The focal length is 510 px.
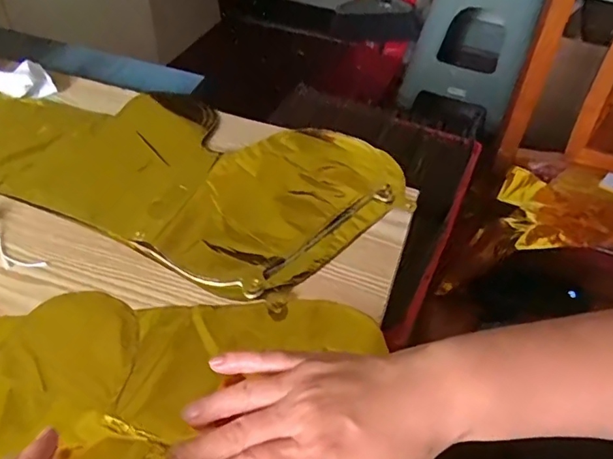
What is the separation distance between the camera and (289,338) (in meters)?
0.37

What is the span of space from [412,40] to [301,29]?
1.543ft

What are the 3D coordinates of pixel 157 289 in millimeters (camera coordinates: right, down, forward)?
(-115, 46, 384)

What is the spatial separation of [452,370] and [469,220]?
0.59 metres

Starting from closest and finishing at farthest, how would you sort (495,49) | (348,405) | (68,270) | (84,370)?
(348,405) → (84,370) → (68,270) → (495,49)

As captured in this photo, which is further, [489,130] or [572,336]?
[489,130]

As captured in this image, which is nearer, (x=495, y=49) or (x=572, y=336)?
(x=572, y=336)

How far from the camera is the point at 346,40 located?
2.05m

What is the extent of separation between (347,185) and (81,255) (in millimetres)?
237

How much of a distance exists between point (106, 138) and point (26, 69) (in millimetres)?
129

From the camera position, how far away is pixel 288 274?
394 mm

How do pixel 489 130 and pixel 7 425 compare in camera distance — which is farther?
pixel 489 130

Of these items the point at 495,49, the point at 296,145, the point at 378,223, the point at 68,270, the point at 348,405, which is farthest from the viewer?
the point at 495,49

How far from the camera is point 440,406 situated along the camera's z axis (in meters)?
0.28

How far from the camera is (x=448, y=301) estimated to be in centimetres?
83.5

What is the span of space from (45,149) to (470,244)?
24.86 inches

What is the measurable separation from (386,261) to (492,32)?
5.138ft

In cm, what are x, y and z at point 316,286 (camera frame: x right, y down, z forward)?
(0.7, 4.4, 39.2)

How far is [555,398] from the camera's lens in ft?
0.92

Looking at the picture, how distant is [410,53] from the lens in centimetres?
198.2

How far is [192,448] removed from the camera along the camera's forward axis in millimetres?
295

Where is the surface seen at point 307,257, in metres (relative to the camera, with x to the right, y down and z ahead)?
(0.000, 0.022, 0.409)

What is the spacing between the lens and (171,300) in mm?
377
